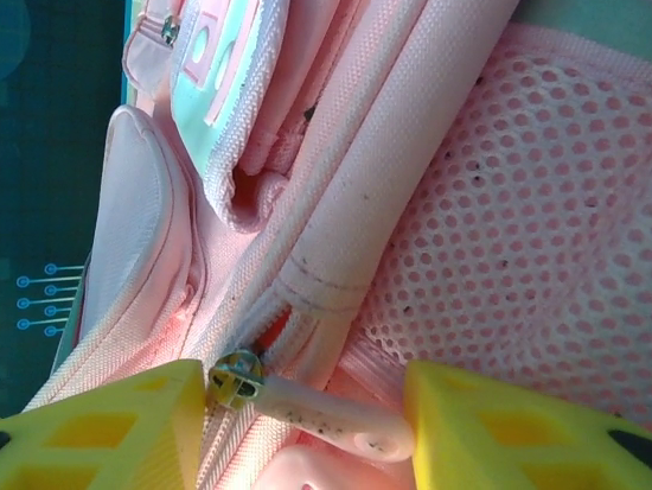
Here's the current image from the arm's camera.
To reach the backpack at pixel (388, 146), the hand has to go right.
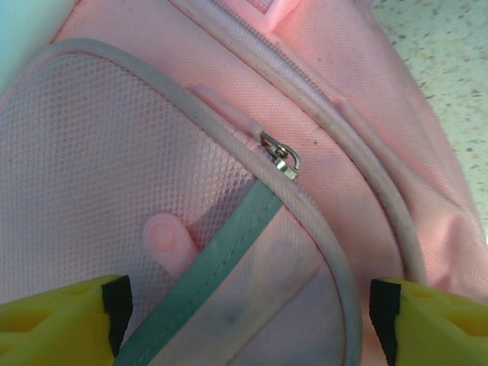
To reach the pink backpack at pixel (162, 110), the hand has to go left.
